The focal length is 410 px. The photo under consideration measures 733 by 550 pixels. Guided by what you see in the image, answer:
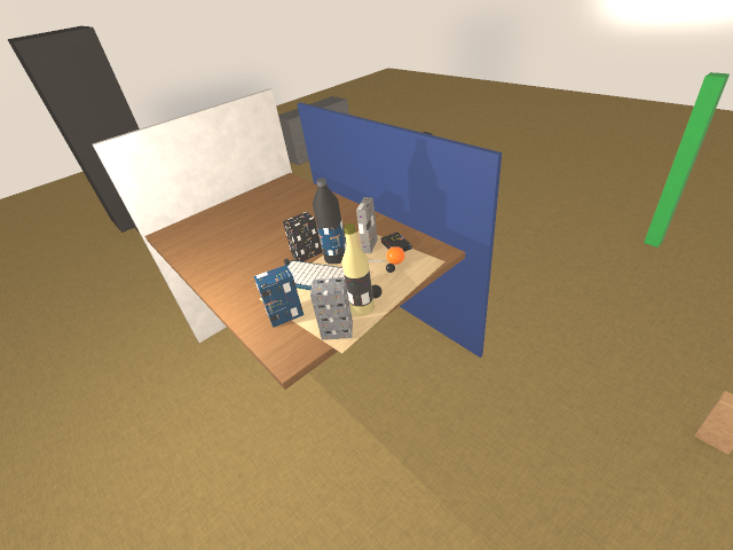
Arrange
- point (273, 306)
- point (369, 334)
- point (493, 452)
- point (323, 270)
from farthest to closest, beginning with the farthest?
point (369, 334) → point (493, 452) → point (323, 270) → point (273, 306)

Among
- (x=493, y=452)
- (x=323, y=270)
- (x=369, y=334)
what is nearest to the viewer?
(x=323, y=270)

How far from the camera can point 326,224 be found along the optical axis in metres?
1.39

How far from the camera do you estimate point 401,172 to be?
1.73 meters

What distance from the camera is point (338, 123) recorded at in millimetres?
1891

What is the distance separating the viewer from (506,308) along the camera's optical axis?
2.18 meters

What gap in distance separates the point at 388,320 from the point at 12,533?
5.783ft

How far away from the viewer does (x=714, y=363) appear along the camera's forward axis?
5.853 ft

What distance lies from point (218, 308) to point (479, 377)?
1175 mm

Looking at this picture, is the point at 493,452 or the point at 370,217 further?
the point at 493,452

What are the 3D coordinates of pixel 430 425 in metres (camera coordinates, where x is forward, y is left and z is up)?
(1.707, -0.264, -0.625)

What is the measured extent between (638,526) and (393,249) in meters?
1.21

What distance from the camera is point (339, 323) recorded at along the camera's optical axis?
116.2 centimetres

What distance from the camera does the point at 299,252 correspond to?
4.914 ft

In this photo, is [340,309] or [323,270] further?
[323,270]

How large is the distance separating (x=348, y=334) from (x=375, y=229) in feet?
1.62

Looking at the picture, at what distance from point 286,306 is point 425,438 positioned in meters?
0.85

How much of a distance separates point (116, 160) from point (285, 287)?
3.249 ft

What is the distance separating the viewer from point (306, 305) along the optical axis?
133.4 centimetres

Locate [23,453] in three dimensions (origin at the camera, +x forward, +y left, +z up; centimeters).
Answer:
(182.3, 152.1, -79.0)

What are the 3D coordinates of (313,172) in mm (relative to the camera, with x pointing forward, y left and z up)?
(2284, 296, 570)

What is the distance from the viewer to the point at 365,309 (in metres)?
1.25
